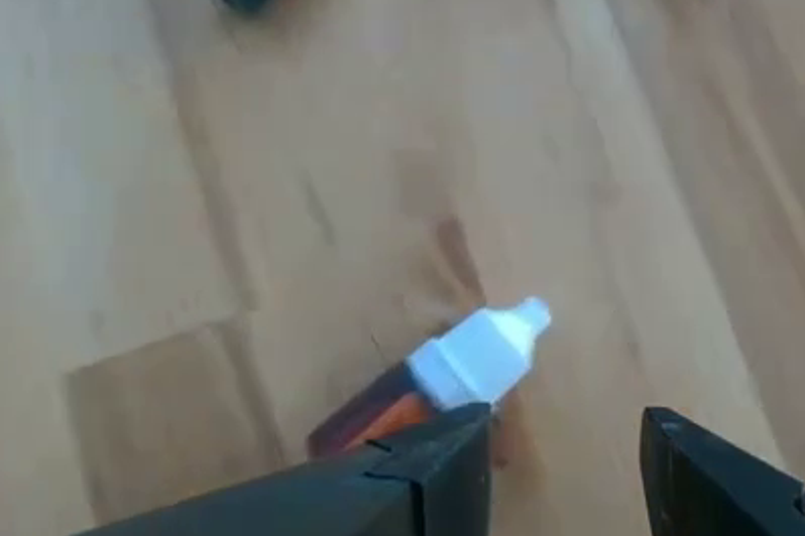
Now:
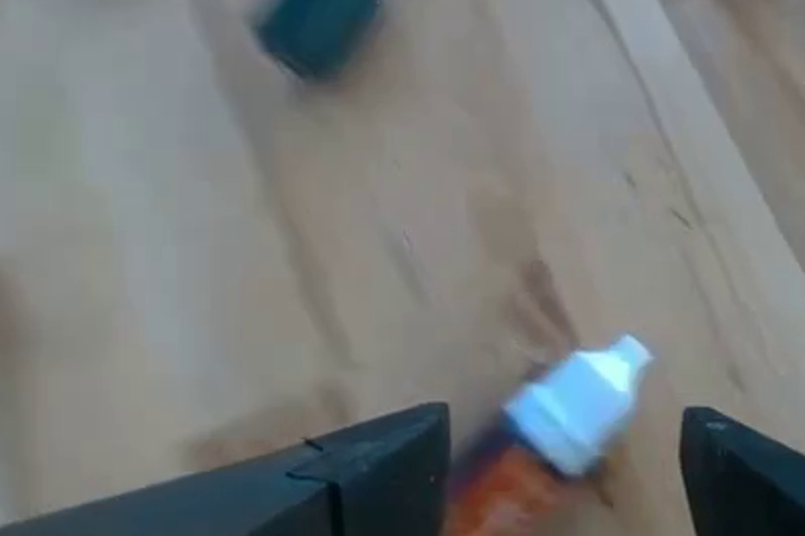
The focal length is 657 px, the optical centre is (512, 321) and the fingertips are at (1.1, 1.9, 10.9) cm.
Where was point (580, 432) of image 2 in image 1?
[476, 385]
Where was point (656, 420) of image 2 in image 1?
[552, 383]
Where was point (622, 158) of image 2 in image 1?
[546, 129]
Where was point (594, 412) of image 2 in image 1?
[495, 371]
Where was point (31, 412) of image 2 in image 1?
out of view
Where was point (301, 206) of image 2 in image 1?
[216, 140]
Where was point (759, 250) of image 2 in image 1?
[666, 230]
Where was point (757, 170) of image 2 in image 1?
[672, 152]
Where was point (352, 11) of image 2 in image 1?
out of view
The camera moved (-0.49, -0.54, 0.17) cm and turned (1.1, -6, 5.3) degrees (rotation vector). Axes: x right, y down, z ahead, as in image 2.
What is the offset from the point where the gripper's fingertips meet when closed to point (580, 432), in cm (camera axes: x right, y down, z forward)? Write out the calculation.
Match in image 1: (476, 385)
Lens distortion: small
With the camera's turn undone = (476, 385) rotated by (-1.1, 6, -5.3) degrees = (551, 398)
Disparity in y = 398 - 432 = -34 px
Pixels from centre = 398 - 321 = 77 px
Depth = (focal length * move down - pixels from centre * move ahead) / disparity = (657 * (-0.54) - 77 * 0.17) / (-34) = (-354.78 - 13.09) / (-34) = -367.87 / (-34) = 10.8 cm
Right of the camera = (x - centre x) * depth / focal length = (580 - 512) * 10.8 / 657 = 1.1 cm
Down from the camera = (y - centre y) * depth / focal length = (432 - 321) * 10.8 / 657 = 1.8 cm
Offset = (right, down, depth) - fingertips = (1.1, 1.8, 10.8) - (1.1, 1.9, 10.9) = (0.0, -0.1, -0.1) cm
Between the fingers? yes
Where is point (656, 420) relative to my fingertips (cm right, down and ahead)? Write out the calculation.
Match in image 1: (552, 383)
Lens distortion: small
With the camera's turn undone = (552, 383) rotated by (-1.1, 6, -5.3) degrees = (628, 389)
Disparity in y = 389 - 420 = -31 px
Pixels from centre = 389 - 321 = 68 px
Depth = (focal length * move down - pixels from centre * move ahead) / disparity = (657 * (-0.54) - 68 * 0.17) / (-31) = (-354.78 - 11.56) / (-31) = -366.34 / (-31) = 11.8 cm
Right of the camera = (x - centre x) * depth / focal length = (656 - 512) * 11.8 / 657 = 2.6 cm
Down from the camera = (y - centre y) * depth / focal length = (420 - 321) * 11.8 / 657 = 1.8 cm
Offset = (right, down, depth) - fingertips = (2.6, 1.8, 11.8) - (1.1, 1.9, 10.9) = (1.5, -0.1, 0.9) cm
Between the fingers? maybe
